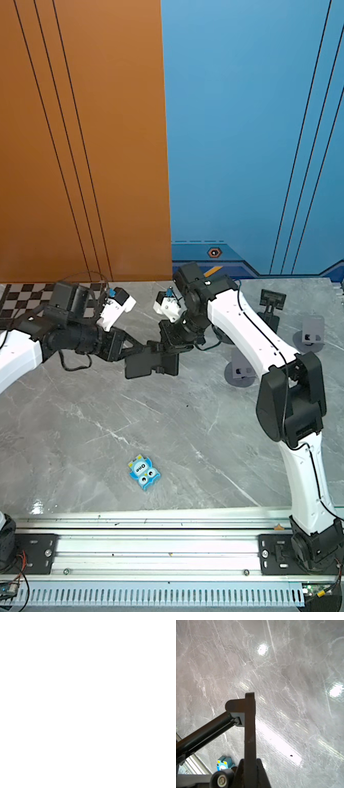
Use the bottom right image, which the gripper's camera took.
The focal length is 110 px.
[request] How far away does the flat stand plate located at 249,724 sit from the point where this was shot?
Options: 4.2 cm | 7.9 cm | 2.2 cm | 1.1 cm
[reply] 7.9 cm
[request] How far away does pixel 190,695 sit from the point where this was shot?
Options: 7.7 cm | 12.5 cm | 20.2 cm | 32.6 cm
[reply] 32.6 cm
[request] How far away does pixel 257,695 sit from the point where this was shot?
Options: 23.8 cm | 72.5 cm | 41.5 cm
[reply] 23.8 cm
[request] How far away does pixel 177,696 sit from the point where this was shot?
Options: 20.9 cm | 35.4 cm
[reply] 35.4 cm
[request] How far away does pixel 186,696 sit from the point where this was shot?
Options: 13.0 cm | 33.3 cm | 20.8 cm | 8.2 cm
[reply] 33.3 cm
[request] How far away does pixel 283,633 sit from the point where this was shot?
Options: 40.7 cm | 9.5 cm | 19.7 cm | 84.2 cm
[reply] 19.7 cm
